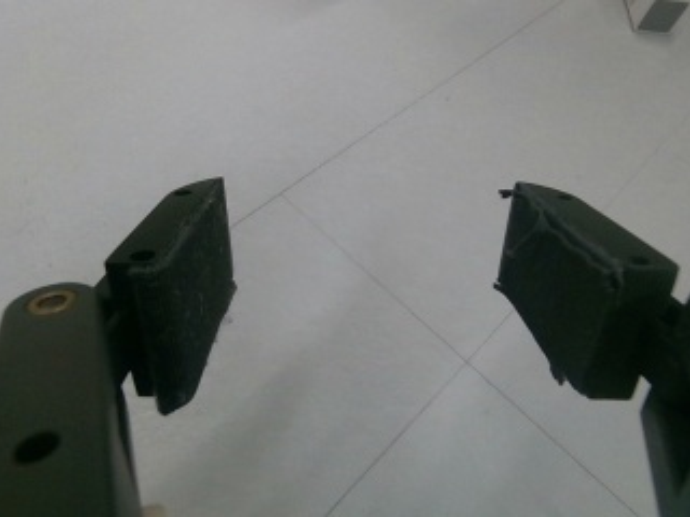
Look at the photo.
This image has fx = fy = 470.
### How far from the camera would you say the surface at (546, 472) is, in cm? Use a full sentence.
The distance from the camera to the surface at (546, 472) comes out to 13.8 centimeters.

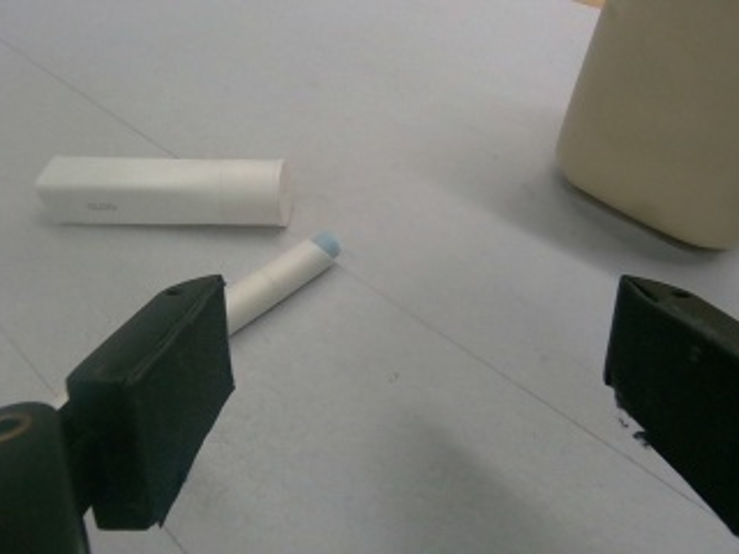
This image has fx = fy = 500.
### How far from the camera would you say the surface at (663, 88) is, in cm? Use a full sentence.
The distance from the camera to the surface at (663, 88) comes out to 16.2 centimeters.

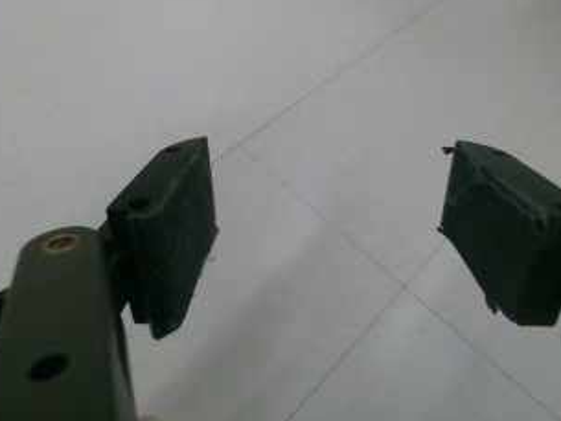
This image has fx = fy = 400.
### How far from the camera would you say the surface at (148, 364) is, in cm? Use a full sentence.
The distance from the camera to the surface at (148, 364) comes out to 13.4 centimeters.

